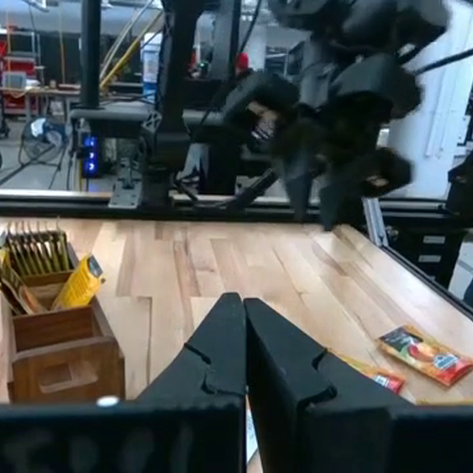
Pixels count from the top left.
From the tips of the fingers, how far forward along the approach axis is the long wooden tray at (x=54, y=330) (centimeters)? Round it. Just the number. 23
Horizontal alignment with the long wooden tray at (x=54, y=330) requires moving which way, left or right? left
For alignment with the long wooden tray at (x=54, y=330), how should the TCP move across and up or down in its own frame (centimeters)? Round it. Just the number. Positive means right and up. (-15, -15)
